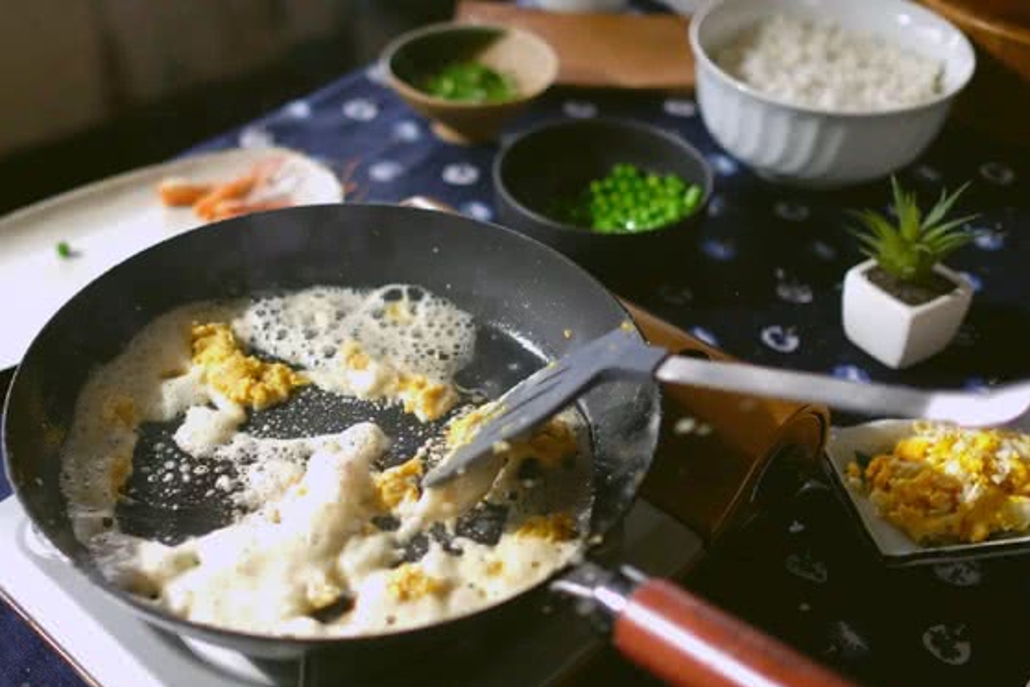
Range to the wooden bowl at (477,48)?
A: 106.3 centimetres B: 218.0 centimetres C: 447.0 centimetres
A
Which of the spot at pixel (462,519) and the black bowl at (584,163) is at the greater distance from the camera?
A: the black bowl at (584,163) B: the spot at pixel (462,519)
A
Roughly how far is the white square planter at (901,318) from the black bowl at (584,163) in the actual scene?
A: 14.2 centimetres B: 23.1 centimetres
B
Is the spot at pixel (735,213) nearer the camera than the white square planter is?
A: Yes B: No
B
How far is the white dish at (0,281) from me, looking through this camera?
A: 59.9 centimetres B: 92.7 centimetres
B
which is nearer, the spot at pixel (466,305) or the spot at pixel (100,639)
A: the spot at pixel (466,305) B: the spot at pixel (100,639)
B
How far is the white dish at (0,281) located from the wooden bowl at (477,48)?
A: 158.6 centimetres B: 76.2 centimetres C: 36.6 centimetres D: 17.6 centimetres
C
